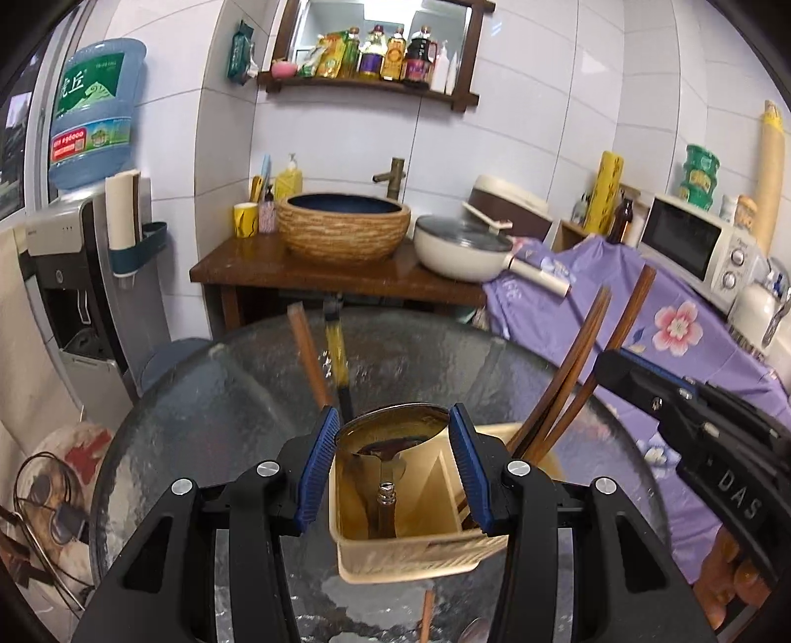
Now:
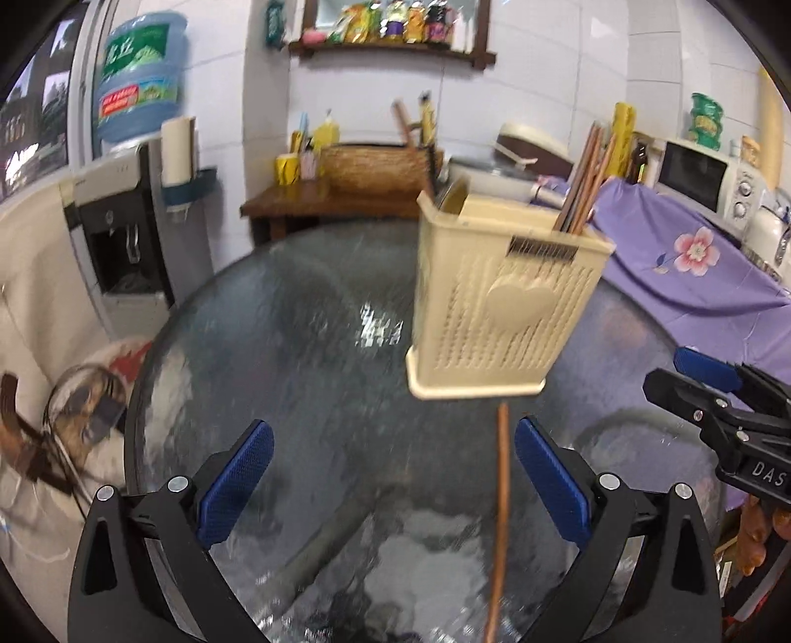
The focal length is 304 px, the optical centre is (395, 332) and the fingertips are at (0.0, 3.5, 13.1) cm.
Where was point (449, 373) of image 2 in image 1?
[375, 572]
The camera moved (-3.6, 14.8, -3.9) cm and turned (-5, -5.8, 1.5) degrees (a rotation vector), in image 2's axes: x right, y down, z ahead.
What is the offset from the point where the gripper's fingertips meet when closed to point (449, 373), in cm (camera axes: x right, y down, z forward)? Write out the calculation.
Same point in image 1: (375, 572)
Lens distortion: too large to triangulate
Depth by eye ≈ 24.7 cm
Right of the camera = (x − centre x) × depth / focal length = (449 − 395) × 24.7 / 304 = 4.4 cm
Down from the camera = (y − centre y) × depth / focal length = (373 − 332) × 24.7 / 304 = 3.3 cm
From the fingertips = (right, down, depth) − fingertips = (4.4, 3.3, 24.7) − (0.0, 3.5, 13.1) = (4.4, -0.2, 11.6) cm
Between the fingers? no
